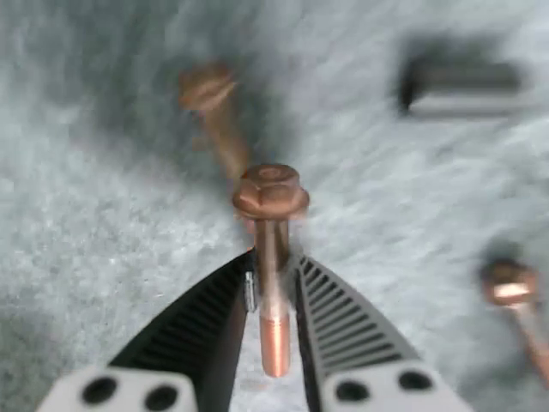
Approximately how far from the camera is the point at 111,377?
0.242 feet

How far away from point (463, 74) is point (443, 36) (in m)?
0.015

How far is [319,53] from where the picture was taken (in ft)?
0.411

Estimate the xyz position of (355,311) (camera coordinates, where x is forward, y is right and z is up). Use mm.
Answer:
(101, 21, -27)

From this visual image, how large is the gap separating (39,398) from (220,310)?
110 mm

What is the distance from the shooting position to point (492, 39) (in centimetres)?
12.9

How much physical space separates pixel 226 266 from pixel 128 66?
0.070 meters

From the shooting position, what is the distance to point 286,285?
0.394ft

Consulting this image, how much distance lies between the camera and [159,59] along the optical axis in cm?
12.2

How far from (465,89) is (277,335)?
98 millimetres

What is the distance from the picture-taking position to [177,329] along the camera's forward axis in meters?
0.094

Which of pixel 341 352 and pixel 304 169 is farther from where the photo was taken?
pixel 304 169

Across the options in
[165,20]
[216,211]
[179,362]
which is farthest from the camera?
[216,211]

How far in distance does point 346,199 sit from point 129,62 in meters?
0.086

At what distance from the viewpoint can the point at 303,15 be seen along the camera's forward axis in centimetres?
12.1

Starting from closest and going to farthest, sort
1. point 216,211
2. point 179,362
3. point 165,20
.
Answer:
point 179,362, point 165,20, point 216,211

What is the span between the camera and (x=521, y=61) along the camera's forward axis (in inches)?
5.19

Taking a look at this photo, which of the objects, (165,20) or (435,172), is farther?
(435,172)

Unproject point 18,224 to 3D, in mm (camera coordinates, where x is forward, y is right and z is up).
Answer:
(134, -89, -6)

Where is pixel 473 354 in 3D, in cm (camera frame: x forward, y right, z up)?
(16.9, 8.7, -6.4)

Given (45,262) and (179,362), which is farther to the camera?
(45,262)

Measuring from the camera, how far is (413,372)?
0.250ft
